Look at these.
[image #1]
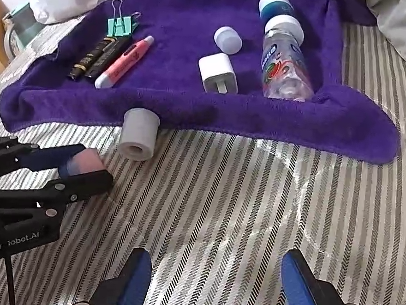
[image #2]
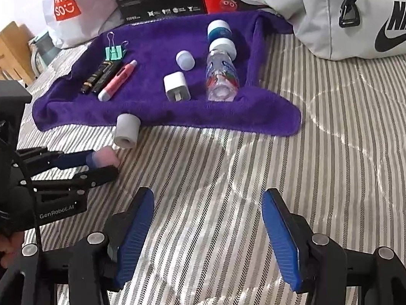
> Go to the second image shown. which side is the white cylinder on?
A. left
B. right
A
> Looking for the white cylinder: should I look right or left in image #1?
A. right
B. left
B
